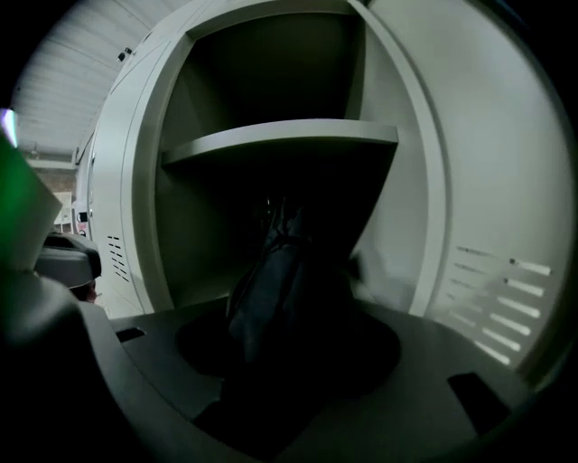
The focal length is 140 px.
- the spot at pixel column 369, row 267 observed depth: 18.2 cm
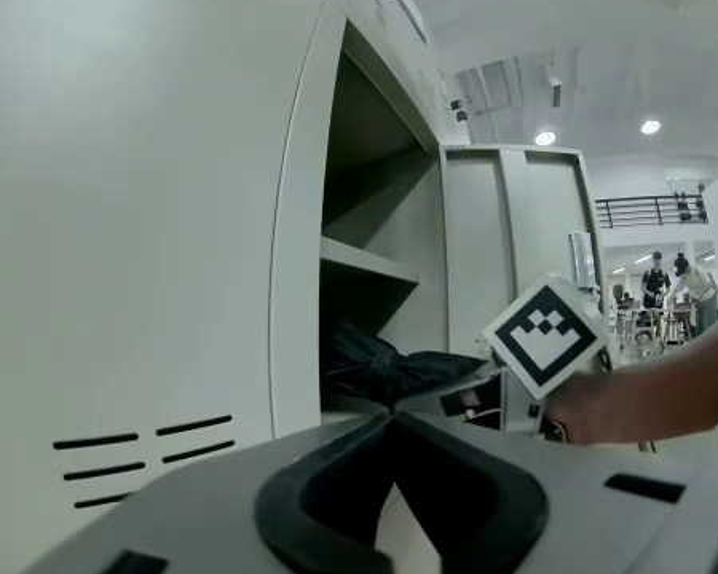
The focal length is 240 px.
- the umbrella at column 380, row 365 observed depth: 24.8 cm
